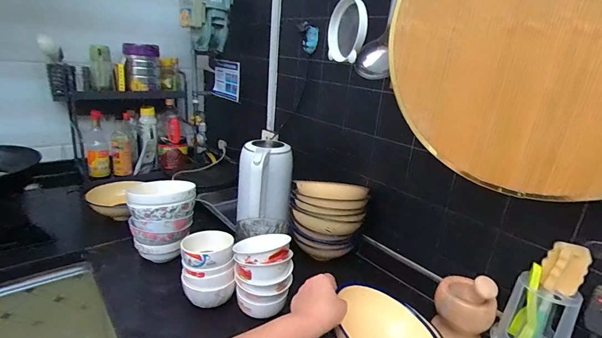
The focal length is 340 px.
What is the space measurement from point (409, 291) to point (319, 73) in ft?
2.15

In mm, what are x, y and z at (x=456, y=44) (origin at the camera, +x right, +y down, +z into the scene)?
(241, -193, 521)

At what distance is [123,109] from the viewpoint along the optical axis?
1.22 metres

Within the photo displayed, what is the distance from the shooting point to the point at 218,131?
1500 millimetres

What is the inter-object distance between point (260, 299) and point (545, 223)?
0.54 metres

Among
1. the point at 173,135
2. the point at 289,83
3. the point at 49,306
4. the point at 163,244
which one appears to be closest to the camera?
the point at 163,244

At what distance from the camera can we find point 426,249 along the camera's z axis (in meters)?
0.79

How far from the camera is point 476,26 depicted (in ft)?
1.64

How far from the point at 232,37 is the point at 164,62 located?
0.28 m

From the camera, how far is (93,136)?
1.20 m

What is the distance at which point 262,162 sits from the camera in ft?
2.71

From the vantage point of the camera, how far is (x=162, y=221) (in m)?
0.76

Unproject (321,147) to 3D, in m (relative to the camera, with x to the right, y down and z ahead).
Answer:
(0.061, -0.064, 0.985)

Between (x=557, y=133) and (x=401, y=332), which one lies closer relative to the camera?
(x=557, y=133)

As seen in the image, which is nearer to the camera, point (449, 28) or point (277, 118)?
point (449, 28)

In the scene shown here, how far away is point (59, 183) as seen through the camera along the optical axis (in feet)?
4.09

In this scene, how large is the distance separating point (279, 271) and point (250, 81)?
3.244 ft

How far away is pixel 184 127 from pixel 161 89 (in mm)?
170

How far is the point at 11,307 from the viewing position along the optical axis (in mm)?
808

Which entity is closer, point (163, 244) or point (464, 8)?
point (464, 8)

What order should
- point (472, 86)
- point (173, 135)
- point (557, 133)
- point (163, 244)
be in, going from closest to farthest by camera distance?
point (557, 133) → point (472, 86) → point (163, 244) → point (173, 135)

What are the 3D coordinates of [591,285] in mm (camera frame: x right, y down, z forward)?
(473, 190, 549)

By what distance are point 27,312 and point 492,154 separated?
1094 mm
